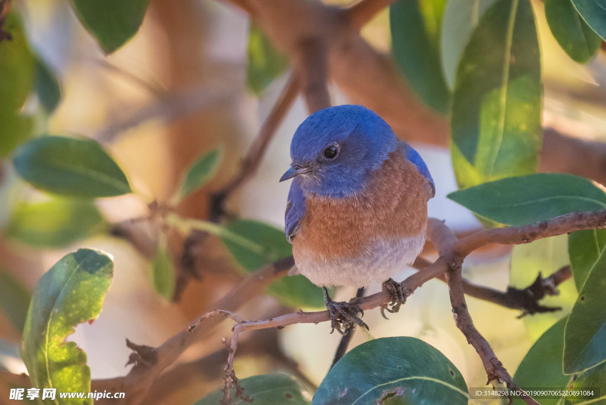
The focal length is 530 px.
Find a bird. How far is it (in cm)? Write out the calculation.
Pixel: (354, 205)
Opposite edges: (349, 105), (361, 325)
Apparent size = √((361 - 349)² + (325 - 105)²) = 220 px
True size ≈ 10.5 cm
Distance from the camera = focal length × true size / apparent size = 530 × 10.5 / 220 = 25.3 cm
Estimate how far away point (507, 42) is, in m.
0.30
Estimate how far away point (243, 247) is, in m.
0.35
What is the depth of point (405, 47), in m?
0.36
